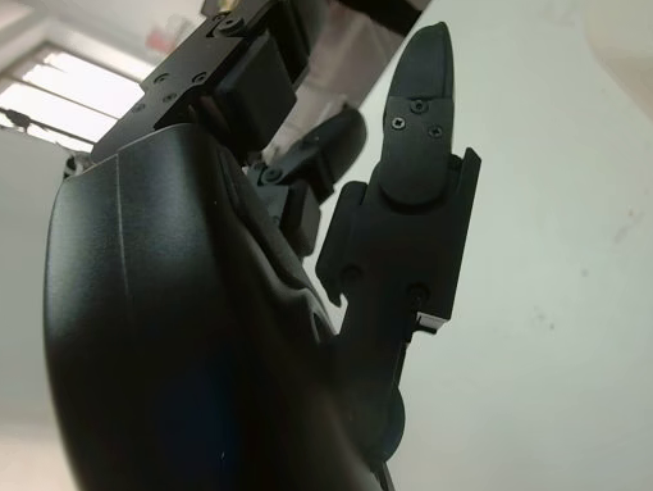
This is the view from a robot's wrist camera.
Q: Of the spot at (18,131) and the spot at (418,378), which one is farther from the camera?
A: The spot at (18,131)
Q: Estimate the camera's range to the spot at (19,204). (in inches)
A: 62 in
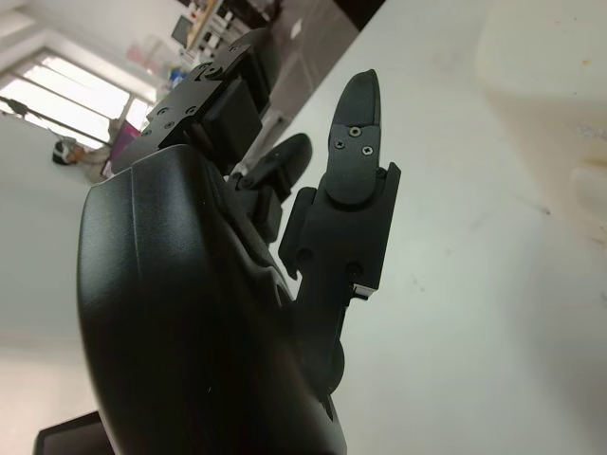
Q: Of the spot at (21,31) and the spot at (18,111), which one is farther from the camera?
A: The spot at (21,31)
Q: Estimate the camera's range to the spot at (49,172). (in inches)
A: 61 in
